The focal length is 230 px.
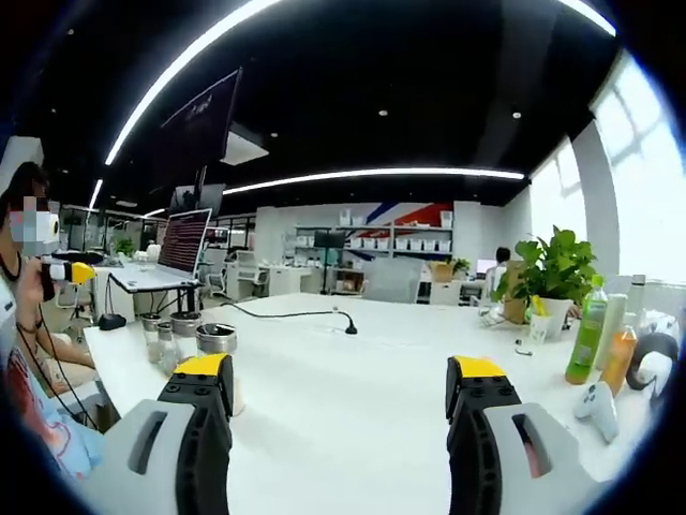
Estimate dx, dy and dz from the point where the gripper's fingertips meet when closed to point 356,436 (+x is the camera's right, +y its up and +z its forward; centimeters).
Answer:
(0.9, -16.8, 8.9)

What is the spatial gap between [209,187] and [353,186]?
3647mm

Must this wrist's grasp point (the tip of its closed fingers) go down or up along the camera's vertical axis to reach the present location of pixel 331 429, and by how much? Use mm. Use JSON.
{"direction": "down", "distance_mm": 166}

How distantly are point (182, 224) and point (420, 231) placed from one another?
196.19 inches

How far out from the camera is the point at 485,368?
3.22 inches

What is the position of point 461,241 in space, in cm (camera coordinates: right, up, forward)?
(276.6, 34.4, 463.8)

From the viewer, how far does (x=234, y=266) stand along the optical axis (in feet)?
12.459

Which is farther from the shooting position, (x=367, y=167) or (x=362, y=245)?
(x=362, y=245)

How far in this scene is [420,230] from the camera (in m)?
5.012

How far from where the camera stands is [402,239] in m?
5.121

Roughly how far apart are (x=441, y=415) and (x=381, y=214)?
536.4 cm

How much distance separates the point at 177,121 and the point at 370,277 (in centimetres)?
165.9

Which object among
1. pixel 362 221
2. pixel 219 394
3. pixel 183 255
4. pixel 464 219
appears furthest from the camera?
pixel 362 221

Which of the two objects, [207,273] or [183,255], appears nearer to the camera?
[183,255]

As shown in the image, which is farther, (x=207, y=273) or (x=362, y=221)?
(x=362, y=221)

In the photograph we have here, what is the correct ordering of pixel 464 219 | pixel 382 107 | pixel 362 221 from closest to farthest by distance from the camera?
pixel 382 107
pixel 464 219
pixel 362 221

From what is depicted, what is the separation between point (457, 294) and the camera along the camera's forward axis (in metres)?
2.640

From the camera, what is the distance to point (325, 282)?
449.0 cm

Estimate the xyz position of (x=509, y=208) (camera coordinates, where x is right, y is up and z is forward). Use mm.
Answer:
(3866, 1103, 4016)

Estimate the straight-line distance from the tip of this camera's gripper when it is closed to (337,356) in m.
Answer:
0.384

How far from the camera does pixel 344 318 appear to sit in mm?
819

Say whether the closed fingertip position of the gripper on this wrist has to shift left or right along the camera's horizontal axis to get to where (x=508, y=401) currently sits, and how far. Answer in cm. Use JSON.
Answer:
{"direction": "right", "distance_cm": 5.2}

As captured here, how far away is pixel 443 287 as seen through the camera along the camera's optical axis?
8.898ft

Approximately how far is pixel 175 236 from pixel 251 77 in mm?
1952

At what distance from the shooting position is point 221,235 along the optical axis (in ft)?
17.205

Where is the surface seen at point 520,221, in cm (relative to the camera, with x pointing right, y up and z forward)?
(368.4, 72.5, 350.3)

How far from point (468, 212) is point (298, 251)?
4.278 m
